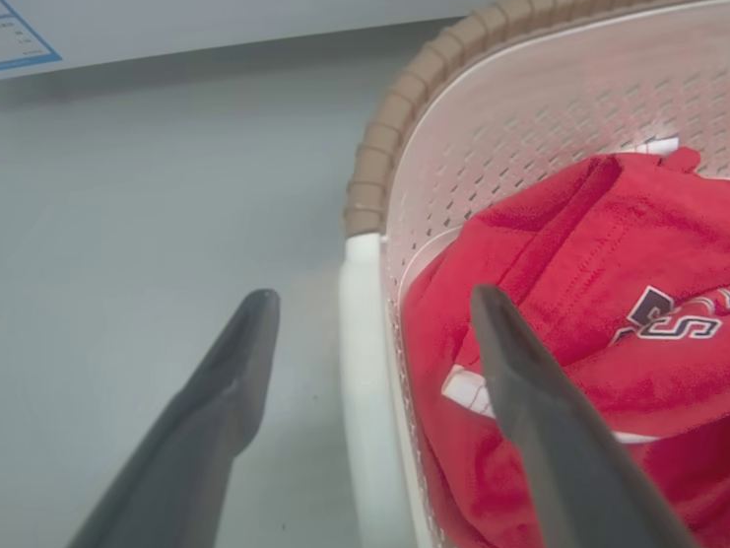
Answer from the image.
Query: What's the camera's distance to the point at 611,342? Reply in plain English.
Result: The depth at the point at 611,342 is 19.3 cm.
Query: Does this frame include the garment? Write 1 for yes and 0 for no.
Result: 1
